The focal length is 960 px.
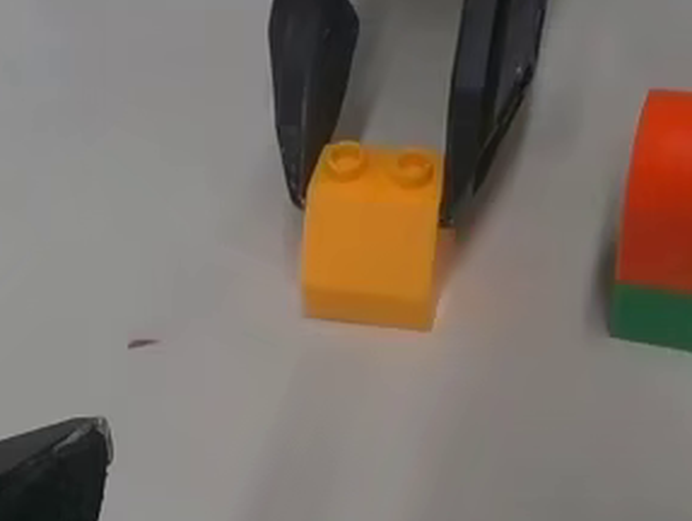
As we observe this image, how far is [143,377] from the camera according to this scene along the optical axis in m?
0.23

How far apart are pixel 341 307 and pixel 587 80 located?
10.2 cm

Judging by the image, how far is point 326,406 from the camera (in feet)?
0.70

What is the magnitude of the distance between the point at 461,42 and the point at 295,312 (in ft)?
0.25

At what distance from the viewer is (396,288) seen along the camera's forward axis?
220 millimetres

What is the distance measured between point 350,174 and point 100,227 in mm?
84

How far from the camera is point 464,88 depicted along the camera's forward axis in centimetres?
22.4

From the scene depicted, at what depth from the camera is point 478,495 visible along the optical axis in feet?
0.63

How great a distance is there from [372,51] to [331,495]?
0.490 feet

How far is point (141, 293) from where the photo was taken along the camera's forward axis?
0.817ft

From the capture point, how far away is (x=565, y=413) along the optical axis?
0.20m

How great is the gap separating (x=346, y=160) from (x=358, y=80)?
6.9 centimetres

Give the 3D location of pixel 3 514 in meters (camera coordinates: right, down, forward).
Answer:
(-0.027, 0.020, 0.074)

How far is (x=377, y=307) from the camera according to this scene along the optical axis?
0.736 ft

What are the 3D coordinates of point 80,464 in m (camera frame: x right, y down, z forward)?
(-0.027, 0.020, 0.094)

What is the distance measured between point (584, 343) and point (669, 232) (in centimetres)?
4.1

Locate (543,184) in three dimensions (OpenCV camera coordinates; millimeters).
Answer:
(50, -19, 248)

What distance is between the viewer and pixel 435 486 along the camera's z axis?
7.74 inches
